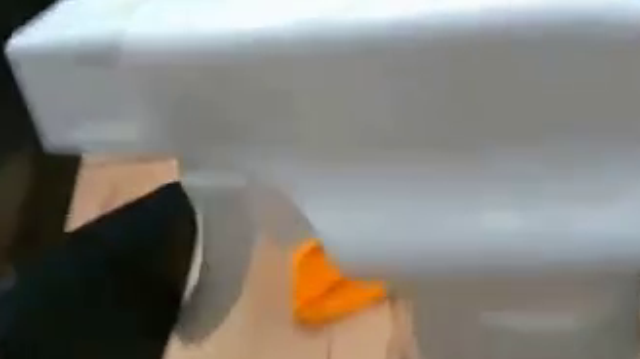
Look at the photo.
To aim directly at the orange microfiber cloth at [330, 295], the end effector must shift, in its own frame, down.
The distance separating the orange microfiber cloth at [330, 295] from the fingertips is 28.2cm.
